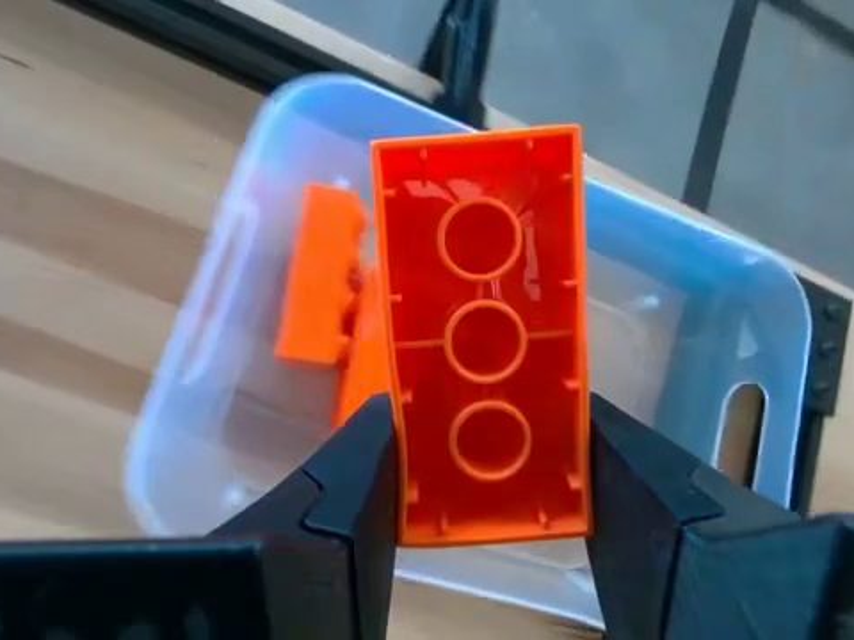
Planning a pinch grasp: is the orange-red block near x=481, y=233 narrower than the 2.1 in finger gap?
Yes.
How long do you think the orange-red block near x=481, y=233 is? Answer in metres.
0.065
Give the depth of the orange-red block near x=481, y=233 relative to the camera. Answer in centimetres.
9.1
